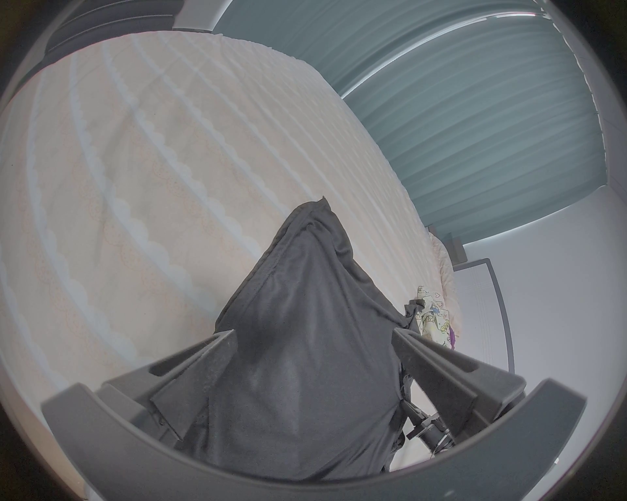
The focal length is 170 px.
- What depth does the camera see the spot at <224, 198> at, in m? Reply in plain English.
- Seen from the camera, the spot at <224, 198> lies at a depth of 0.177 m.
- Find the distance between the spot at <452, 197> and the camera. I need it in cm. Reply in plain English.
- The range from the camera to the spot at <452, 197> is 120.3 cm.
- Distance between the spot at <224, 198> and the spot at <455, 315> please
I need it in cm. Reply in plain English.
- Measured in 3D, the distance from the spot at <224, 198> to the spot at <455, 315> is 132.1 cm.
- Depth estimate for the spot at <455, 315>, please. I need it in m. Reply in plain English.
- In camera coordinates, the spot at <455, 315> has a depth of 0.851 m.
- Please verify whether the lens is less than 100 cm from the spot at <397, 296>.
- yes
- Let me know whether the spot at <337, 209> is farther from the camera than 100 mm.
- yes
